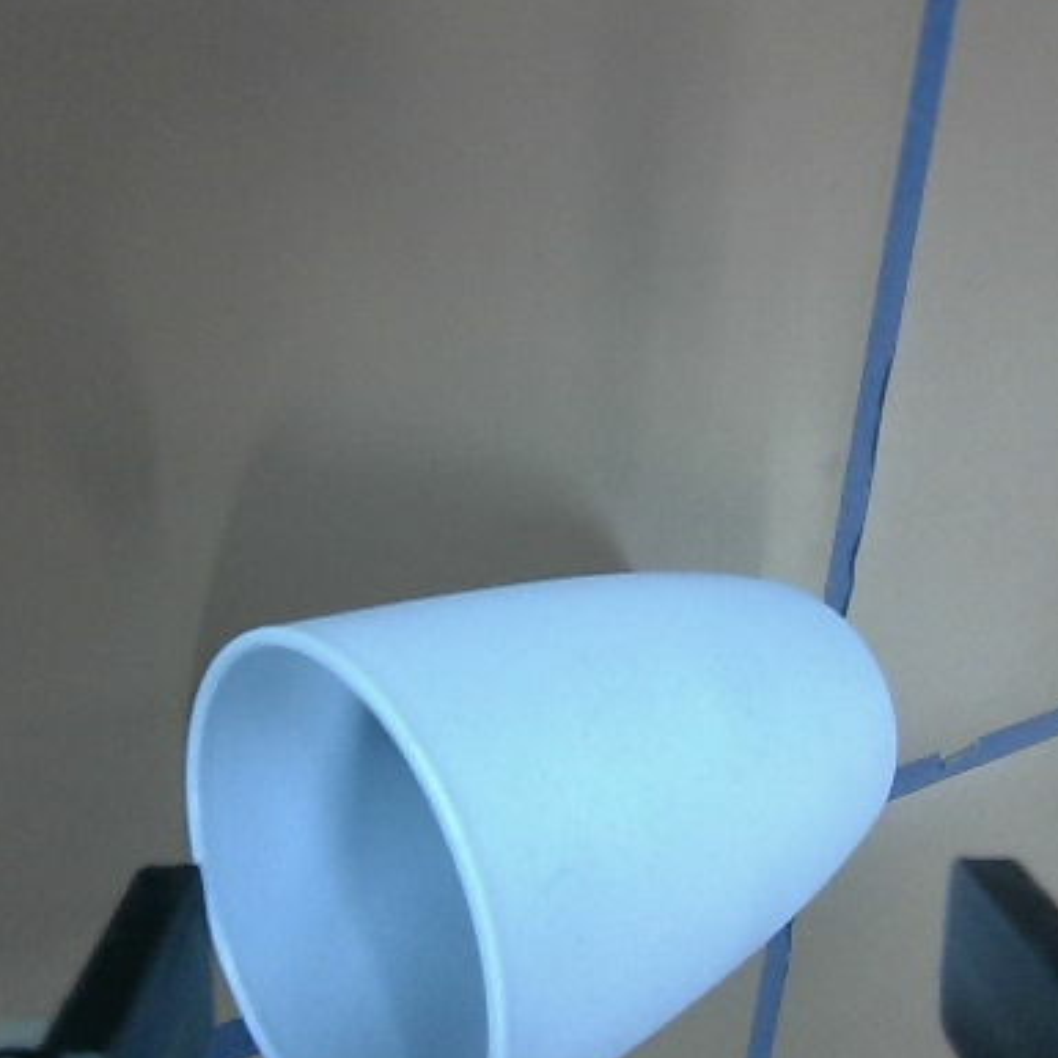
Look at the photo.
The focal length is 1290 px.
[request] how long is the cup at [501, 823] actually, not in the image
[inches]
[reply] approximately 4.5 inches
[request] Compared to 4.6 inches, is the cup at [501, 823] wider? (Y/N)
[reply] N
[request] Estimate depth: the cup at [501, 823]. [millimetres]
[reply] approximately 157 millimetres
